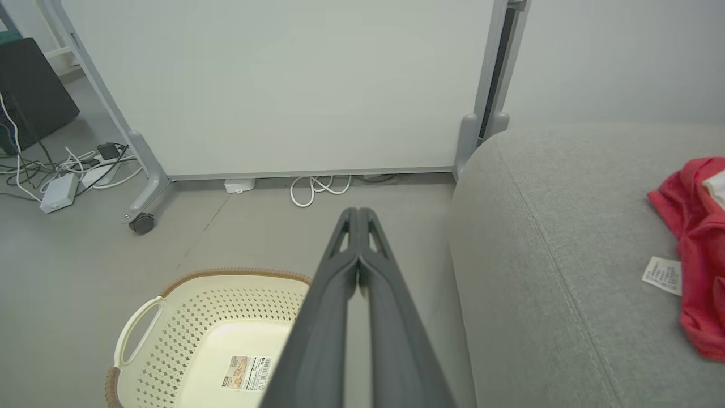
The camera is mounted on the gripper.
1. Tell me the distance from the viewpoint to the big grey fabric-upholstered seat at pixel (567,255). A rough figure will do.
Close to 0.25 meters.
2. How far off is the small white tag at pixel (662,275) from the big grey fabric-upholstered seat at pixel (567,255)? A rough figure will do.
Straight line: 0.07 meters.
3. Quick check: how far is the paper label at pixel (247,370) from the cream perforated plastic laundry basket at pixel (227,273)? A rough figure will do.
Estimated: 0.19 meters.
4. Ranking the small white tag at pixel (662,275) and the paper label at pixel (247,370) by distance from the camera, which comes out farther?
The farther one is the paper label.
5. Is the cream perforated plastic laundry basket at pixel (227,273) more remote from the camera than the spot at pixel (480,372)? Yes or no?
yes
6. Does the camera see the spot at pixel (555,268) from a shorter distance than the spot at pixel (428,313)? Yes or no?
yes
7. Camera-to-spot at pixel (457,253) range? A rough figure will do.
Roughly 0.48 meters.
